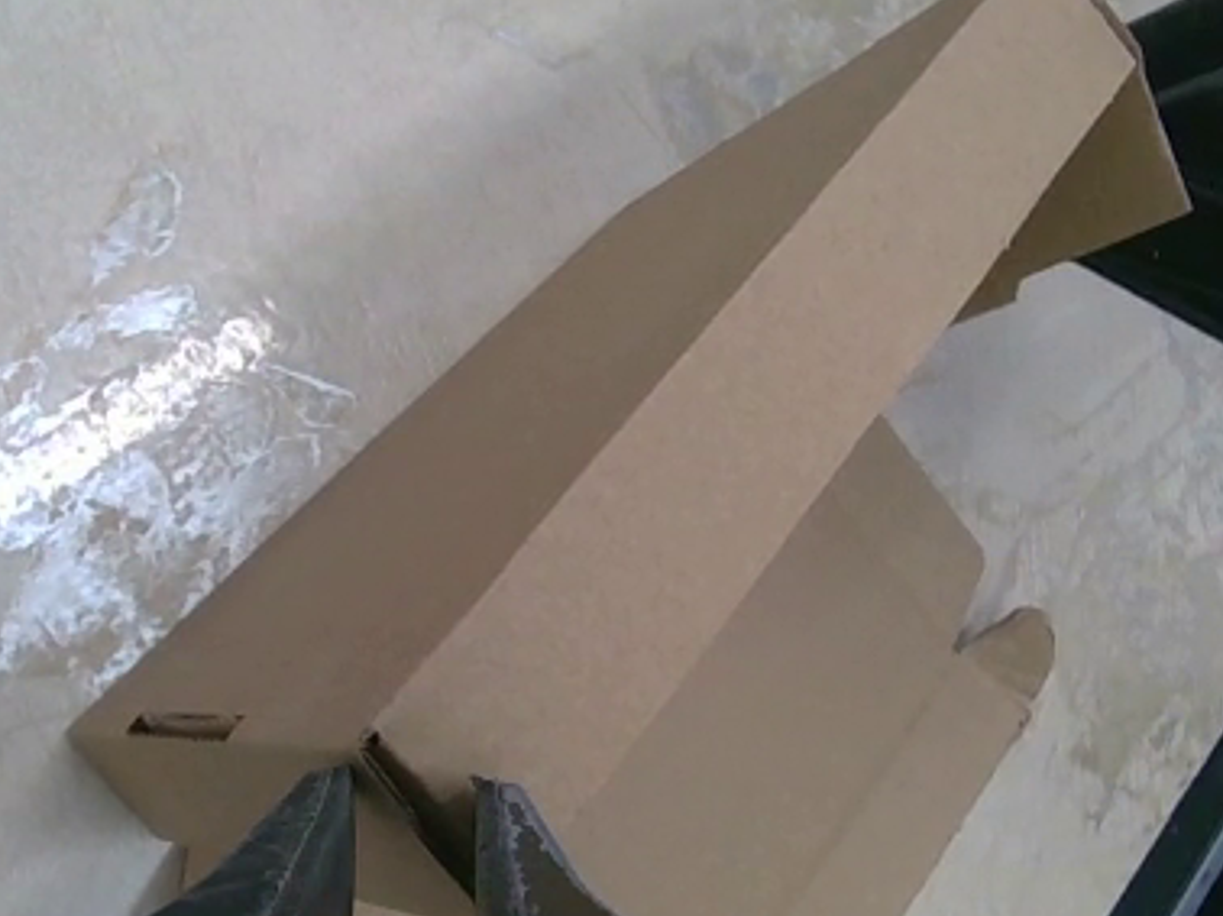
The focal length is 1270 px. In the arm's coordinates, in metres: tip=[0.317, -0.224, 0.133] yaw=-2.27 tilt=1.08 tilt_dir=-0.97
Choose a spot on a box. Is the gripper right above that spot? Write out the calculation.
Box: at (635, 574)
Going straight down, the gripper lands at: (410, 801)
Offset right in the picture ~ 0.029 m
Offset up in the picture ~ 0.029 m
Picture right, in the arm's axes = (cos(yaw), sin(yaw)) = (cos(-2.27), sin(-2.27)) = (-0.644, -0.765)
Picture up, in the arm's axes = (-sin(yaw), cos(yaw)) = (0.765, -0.644)
Move = offset right * picture right + offset up * picture up = 0.029 * (-0.644, -0.765) + 0.029 * (0.765, -0.644) = (0.004, -0.041) m
New position = tip + move = (0.317, -0.224) + (0.004, -0.041) = (0.321, -0.265) m
Length of the move = sqrt(0.004**2 + (-0.041)**2) = 0.041 m
Lined up (within 0.02 m)? 0.041 >= 0.02, so no
